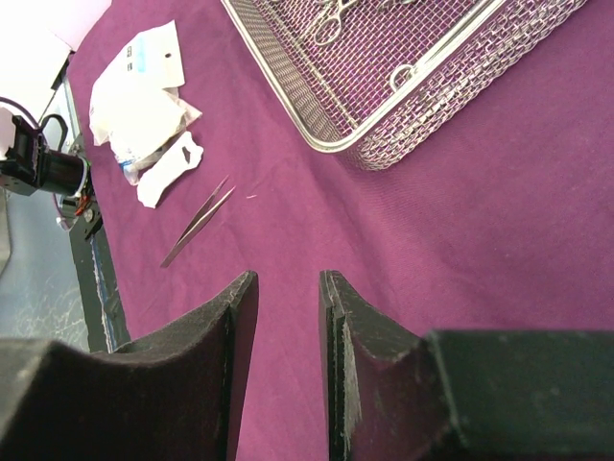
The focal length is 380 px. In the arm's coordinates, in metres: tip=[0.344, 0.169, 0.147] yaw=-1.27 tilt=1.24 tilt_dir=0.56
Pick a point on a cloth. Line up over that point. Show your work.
Cloth: at (486, 230)
Spot straight below the gripper: (406, 300)
Offset right in the picture ≈ 0.055 m
Offset up in the picture ≈ 0.038 m
Picture right, in the arm's axes = (cos(yaw), sin(yaw)) = (cos(-1.27), sin(-1.27)) = (0.296, -0.955)
Picture up, in the arm's axes = (-sin(yaw), cos(yaw)) = (0.955, 0.296)
Move = offset right · picture right + offset up · picture up = 0.055 · (0.296, -0.955) + 0.038 · (0.955, 0.296) = (0.053, -0.041) m
Goal = tip + move = (0.344, 0.169) + (0.053, -0.041) = (0.397, 0.128) m
Distance to move = √(0.053² + (-0.041)²) = 0.067 m
Lined up already (within 0.02 m)? 0.067 ≥ 0.02, so no
